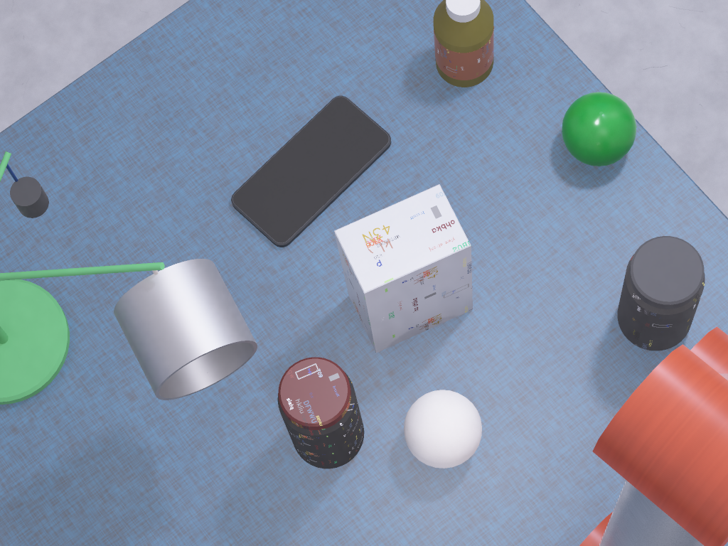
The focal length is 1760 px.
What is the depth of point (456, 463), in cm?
148.4
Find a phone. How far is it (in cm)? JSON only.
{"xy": [311, 170], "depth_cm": 161.7}
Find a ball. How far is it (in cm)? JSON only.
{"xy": [443, 429], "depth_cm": 146.6}
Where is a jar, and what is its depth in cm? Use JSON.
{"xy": [320, 412], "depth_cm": 140.2}
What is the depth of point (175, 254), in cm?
160.6
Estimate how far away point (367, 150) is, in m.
1.620
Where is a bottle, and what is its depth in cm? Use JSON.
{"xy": [463, 41], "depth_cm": 156.4}
